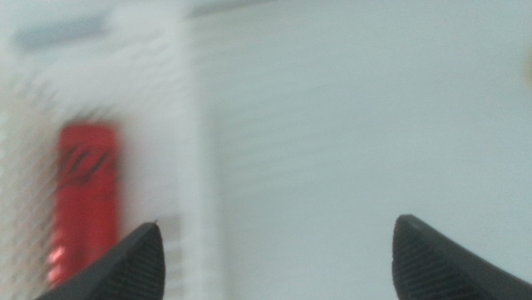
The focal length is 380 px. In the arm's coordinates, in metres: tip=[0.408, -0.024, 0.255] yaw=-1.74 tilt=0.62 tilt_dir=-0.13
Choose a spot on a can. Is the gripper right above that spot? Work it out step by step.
Can: at (84, 196)
Spot straight below the gripper: (281, 249)
Offset right in the picture ≈ -0.176 m
Offset up in the picture ≈ 0.051 m
Picture right, in the arm's axes = (cos(yaw), sin(yaw)) = (cos(-1.74), sin(-1.74)) = (-0.168, -0.986)
Picture up, in the arm's axes = (-sin(yaw), cos(yaw)) = (0.986, -0.168)
Move = offset right × picture right + offset up × picture up = -0.176 × (-0.168, -0.986) + 0.051 × (0.986, -0.168) = (0.080, 0.165) m
Goal = tip + move = (0.408, -0.024) + (0.080, 0.165) = (0.488, 0.141) m
Length of the move = √(0.080² + 0.165²) = 0.183 m
Lined up (within 0.02 m)? 0.183 ≥ 0.02, so no
